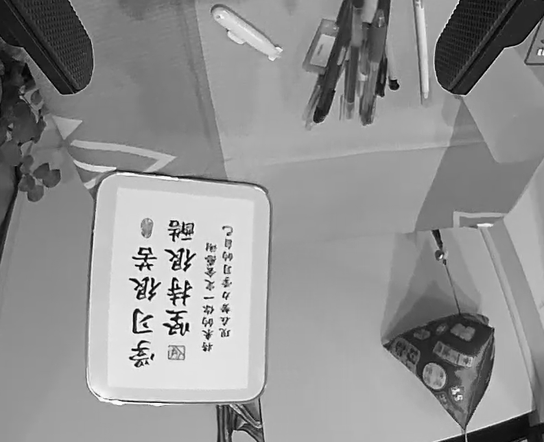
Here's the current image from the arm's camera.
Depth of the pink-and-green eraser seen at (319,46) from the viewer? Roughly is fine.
Measured from the camera, the pink-and-green eraser seen at (319,46) is 322 mm away.
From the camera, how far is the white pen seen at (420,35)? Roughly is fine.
The distance from the camera to the white pen seen at (420,35) is 323 mm.
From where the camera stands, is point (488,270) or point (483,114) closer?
Comparing how far point (488,270) and point (483,114) are from the camera, the nearer is point (483,114).
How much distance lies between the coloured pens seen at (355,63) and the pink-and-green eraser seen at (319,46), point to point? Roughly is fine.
The distance from the coloured pens seen at (355,63) to the pink-and-green eraser seen at (319,46) is 37 mm.
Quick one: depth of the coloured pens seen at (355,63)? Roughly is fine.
The range from the camera to the coloured pens seen at (355,63) is 337 mm.
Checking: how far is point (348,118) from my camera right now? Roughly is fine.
Looking through the camera, point (348,118) is about 406 mm away.
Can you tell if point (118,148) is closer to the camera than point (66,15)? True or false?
False
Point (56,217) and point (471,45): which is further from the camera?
Comparing point (56,217) with point (471,45), the object at greater depth is point (56,217).
